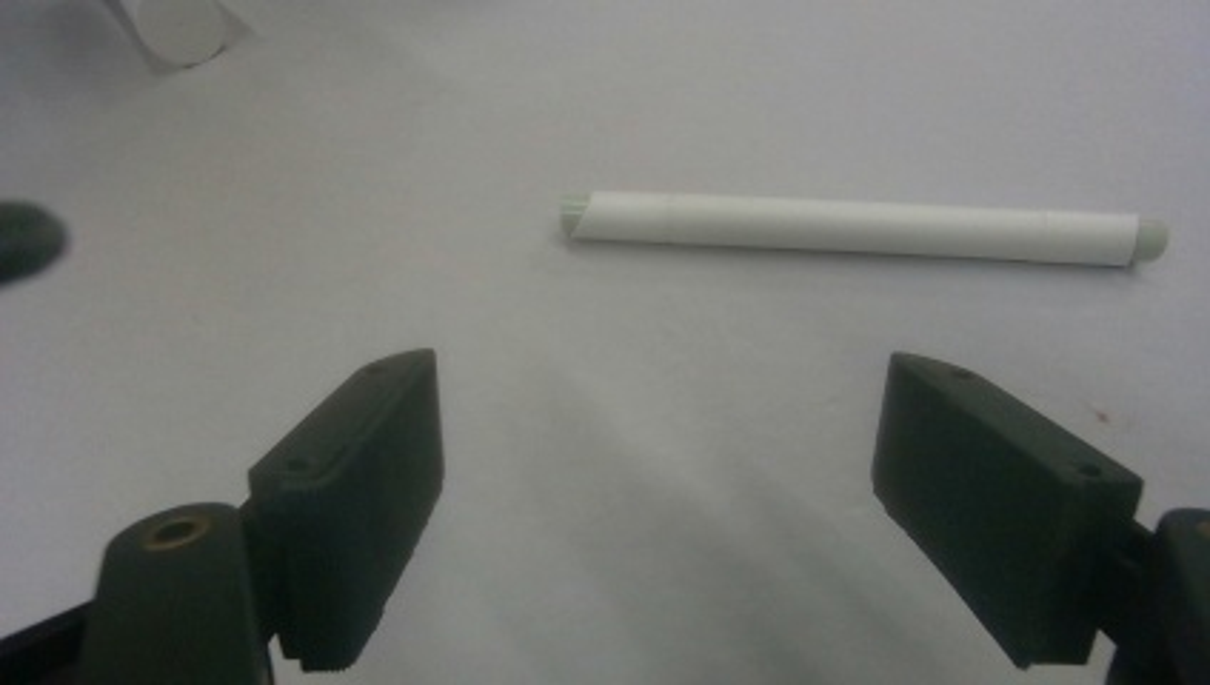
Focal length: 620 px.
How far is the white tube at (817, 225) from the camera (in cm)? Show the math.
True size ≈ 14.6 cm
Edge pixels: (563, 213), (1164, 242)
Apparent size = √((1164 − 563)² + (242 − 213)²) = 602 px
Distance from the camera = focal length × true size / apparent size = 620 × 14.6 / 602 = 15.0 cm
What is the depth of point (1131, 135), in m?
0.18
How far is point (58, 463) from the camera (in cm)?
14.3
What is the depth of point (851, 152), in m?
0.18
